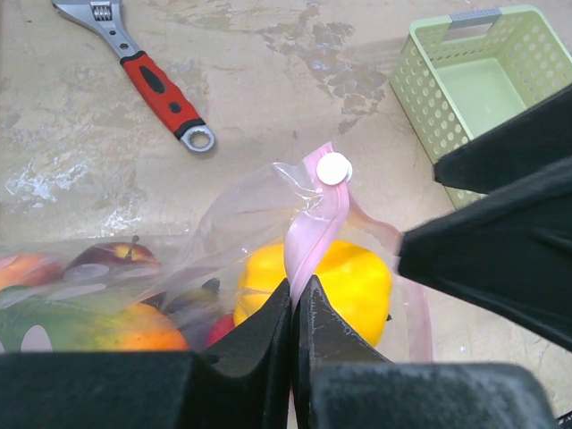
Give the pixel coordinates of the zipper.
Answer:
(320, 219)

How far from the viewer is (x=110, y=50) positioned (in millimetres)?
435

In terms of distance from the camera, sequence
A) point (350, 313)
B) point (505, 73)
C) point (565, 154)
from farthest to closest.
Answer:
point (505, 73), point (350, 313), point (565, 154)

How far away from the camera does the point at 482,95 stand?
1.650 feet

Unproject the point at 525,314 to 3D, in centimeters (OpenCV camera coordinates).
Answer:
(6.0, 2.5, 9.1)

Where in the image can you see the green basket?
(438, 99)

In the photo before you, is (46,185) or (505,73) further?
(505,73)

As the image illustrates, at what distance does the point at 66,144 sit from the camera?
1.282 ft

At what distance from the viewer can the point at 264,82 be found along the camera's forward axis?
45.5 cm

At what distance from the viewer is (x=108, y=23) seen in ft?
1.424

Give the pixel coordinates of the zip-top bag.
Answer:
(232, 210)

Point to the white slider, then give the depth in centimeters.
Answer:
[333,167], 16.7 centimeters

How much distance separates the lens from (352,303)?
0.211 m

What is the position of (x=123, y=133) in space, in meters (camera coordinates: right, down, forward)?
(-0.163, -0.082, 0.404)

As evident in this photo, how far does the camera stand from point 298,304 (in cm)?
11.7

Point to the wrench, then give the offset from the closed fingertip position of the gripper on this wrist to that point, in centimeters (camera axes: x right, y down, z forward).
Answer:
(162, 89), offset (-13.3, -15.4, 26.2)

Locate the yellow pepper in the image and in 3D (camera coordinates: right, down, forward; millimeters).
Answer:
(355,278), at (41, 37, 221)

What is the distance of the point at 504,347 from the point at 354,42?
1.353 ft

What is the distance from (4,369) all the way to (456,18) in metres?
0.511

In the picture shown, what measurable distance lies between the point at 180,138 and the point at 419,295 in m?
0.297

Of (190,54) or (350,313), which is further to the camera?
(190,54)

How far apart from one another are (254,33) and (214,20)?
4.9cm

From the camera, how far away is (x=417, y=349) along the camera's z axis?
371 mm
